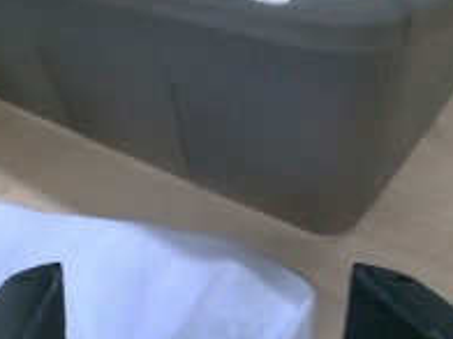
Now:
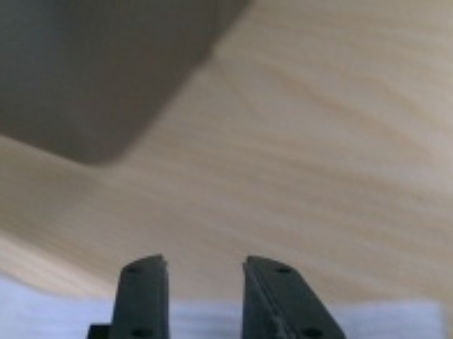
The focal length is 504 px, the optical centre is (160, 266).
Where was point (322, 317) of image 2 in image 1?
on the gripper
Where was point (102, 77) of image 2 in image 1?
[372, 155]
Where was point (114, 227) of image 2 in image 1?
hidden
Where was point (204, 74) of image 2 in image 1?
[426, 144]
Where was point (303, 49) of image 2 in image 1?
out of view
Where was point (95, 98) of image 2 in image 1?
[357, 173]
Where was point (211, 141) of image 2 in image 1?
[445, 216]
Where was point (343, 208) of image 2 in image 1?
out of view
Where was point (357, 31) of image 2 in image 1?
out of view
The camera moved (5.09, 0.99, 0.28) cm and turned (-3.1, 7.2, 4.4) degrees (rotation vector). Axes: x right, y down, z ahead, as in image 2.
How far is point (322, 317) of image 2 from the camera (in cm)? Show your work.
Match in image 1: it moves with the camera, so can't triangulate
Depth: about 7.8 cm
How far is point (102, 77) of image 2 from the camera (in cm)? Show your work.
Match in image 1: (372, 155)
Lens distortion: small
Without the rotation = (372, 155) rotated by (3.1, -7.2, -4.4) degrees = (294, 118)
Shift in x = 294 - 102 = 192 px
Pixels from centre = 294 - 160 = 134 px
Depth = (focal length * move right - pixels from centre * move ahead) / shift = (504 * 5.09 - 134 * 0.28) / 192 = (2565.36 - 37.52) / 192 = 2527.84 / 192 = 13.2 cm
